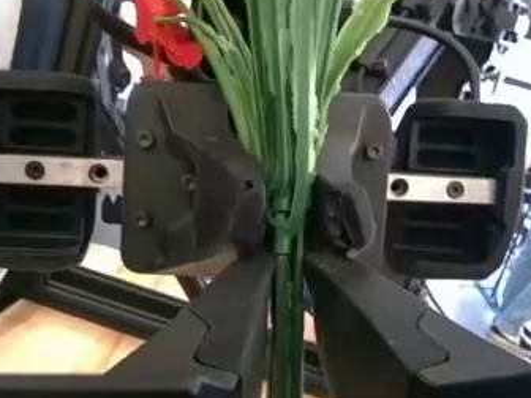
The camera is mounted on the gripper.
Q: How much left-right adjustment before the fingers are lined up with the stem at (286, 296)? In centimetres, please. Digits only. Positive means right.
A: -0.3
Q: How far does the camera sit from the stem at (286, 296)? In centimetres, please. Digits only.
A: 10.6
